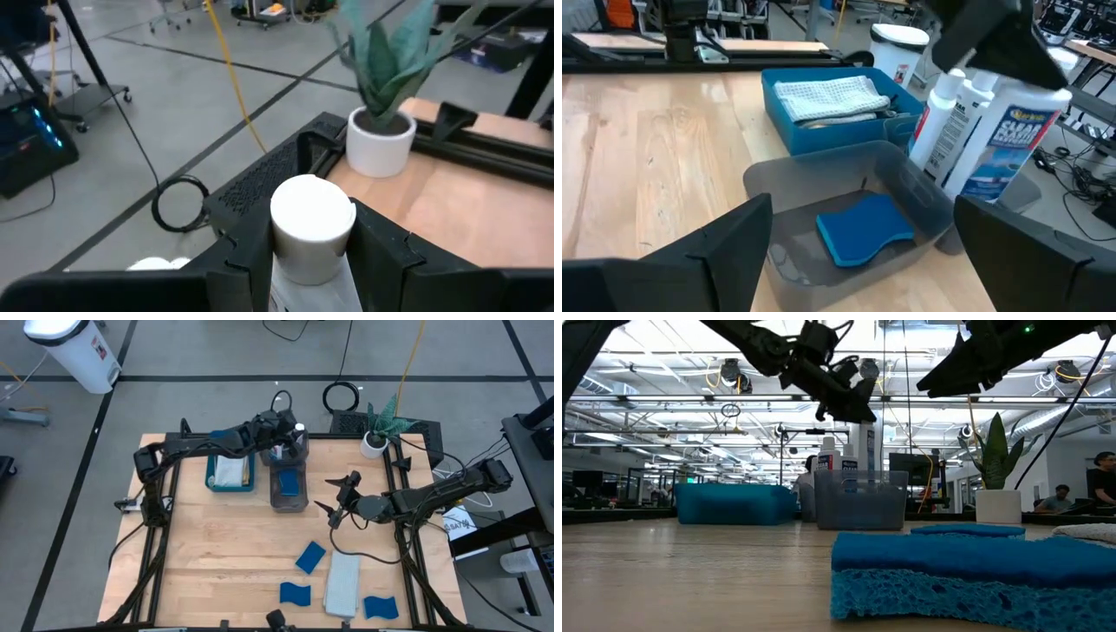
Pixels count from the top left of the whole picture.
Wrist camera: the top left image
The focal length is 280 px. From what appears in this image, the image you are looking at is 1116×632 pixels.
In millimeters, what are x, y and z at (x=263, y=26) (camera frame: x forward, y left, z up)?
(3878, 219, 1843)

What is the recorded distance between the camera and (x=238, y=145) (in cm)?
191.4

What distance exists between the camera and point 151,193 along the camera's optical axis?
64.10 inches

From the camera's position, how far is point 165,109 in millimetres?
2385

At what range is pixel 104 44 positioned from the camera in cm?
384.1

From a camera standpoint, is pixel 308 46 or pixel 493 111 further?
pixel 308 46

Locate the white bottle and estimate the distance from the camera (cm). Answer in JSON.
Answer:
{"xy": [313, 227], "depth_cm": 8.6}

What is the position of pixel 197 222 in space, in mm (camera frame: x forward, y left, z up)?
(1397, 411, -314)

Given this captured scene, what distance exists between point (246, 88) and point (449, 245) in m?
2.370

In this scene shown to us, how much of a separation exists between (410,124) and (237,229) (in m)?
0.383

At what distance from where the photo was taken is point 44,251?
138.4 centimetres

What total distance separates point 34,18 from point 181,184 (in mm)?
1739

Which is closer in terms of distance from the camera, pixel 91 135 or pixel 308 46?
pixel 91 135

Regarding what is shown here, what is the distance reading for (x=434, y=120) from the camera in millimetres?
512

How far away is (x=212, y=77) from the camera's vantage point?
278.0 centimetres

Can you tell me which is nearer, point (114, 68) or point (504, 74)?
point (504, 74)

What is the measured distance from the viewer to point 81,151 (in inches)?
78.86

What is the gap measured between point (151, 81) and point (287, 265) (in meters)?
3.130
